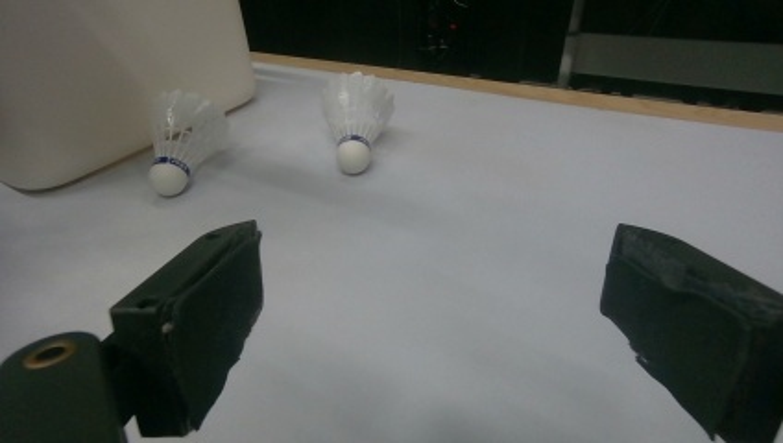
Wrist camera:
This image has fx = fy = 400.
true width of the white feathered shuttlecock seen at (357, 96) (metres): 0.049
